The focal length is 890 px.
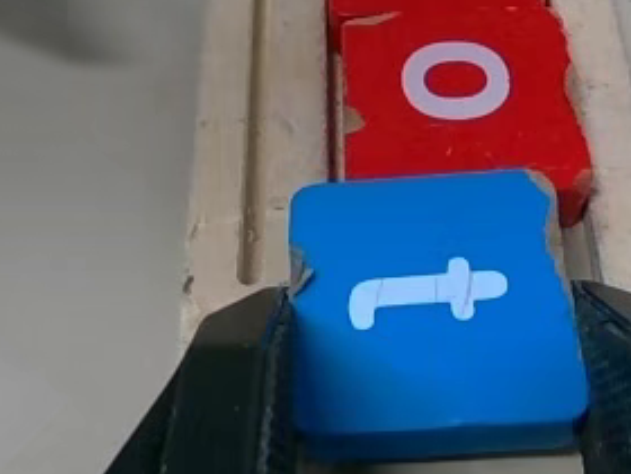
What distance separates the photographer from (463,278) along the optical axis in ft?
0.304

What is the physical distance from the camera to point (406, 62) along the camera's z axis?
0.374 ft

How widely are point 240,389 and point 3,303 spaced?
5.2cm

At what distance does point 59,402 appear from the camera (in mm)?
106

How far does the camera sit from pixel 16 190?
0.398ft

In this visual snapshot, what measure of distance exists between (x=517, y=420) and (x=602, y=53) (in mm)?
58

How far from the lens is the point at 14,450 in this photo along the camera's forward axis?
4.07 inches

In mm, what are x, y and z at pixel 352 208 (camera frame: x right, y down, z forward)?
(4, -3, 99)

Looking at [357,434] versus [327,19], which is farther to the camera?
[327,19]

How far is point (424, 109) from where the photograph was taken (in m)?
0.110

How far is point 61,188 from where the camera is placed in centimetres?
12.1

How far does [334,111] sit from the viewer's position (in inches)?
4.79

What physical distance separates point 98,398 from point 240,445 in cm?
4.4

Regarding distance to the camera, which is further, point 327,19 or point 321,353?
point 327,19

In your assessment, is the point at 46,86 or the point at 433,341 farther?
the point at 46,86

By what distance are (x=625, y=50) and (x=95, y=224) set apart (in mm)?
78

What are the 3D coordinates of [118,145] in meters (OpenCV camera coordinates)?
(-0.027, -0.013, 0.123)

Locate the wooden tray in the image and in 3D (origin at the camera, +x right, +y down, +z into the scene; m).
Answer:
(226, 89), at (-0.012, -0.021, 0.125)
